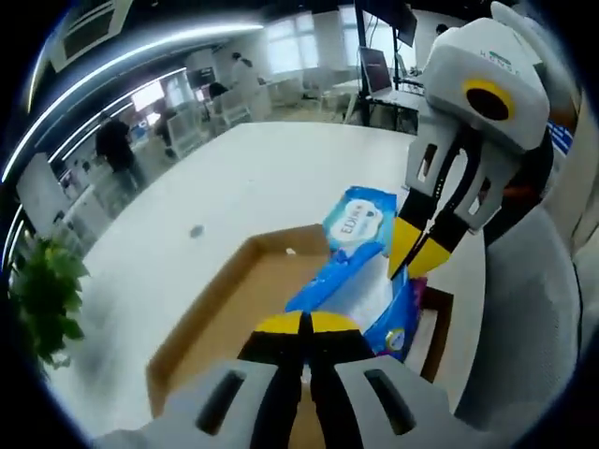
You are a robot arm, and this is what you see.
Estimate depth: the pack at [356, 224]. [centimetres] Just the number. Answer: 32.1
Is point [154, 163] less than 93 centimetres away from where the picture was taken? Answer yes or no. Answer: no
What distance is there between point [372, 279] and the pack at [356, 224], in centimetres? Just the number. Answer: 18.5
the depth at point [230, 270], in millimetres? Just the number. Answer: 292
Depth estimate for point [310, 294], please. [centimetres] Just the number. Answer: 13.5
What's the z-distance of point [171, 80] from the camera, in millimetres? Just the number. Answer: 2340
